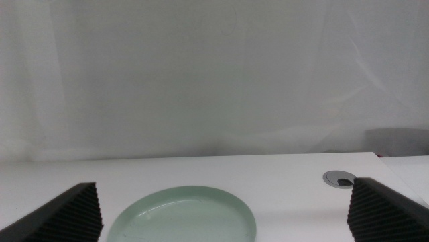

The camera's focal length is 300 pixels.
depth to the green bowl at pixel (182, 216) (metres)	0.433
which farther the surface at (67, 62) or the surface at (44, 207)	surface at (67, 62)
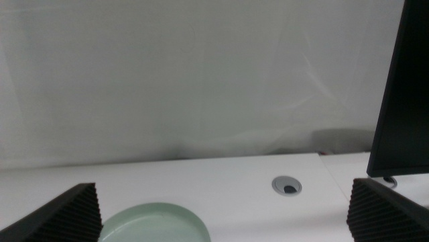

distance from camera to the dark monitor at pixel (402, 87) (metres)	0.416
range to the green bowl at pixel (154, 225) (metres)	0.494
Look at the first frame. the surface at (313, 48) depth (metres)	0.567
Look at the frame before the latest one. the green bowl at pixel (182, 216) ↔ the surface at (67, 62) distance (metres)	0.346
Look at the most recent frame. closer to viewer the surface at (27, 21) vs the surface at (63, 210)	surface at (63, 210)
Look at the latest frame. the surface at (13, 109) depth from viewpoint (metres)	0.556
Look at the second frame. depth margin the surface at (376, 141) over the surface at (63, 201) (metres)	0.364
